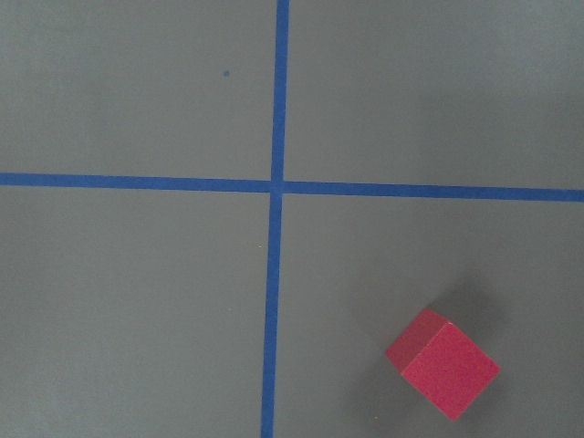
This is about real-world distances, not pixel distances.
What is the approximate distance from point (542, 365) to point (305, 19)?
0.339 m

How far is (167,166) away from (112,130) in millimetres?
52

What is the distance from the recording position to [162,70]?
33.8 cm

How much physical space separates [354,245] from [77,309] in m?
0.225

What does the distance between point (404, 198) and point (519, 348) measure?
6.00 inches

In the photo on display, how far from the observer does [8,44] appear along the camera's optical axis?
336 mm

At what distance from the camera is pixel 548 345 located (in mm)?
342

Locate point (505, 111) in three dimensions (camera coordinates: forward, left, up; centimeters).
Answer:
(34.5, -17.4, 8.9)

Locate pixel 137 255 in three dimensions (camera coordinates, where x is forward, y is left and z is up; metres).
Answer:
(0.335, 0.122, -0.028)

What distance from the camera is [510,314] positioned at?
0.341 metres

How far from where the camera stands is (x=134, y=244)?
0.335 meters

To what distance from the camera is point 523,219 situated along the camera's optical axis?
343 millimetres

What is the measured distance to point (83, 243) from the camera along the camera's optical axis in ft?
1.096

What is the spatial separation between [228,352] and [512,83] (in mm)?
316

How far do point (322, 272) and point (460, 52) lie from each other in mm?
211

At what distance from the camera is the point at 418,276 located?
1.117 feet

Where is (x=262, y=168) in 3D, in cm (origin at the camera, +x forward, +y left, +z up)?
(33.9, 2.4, 4.2)

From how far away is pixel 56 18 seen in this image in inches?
13.26
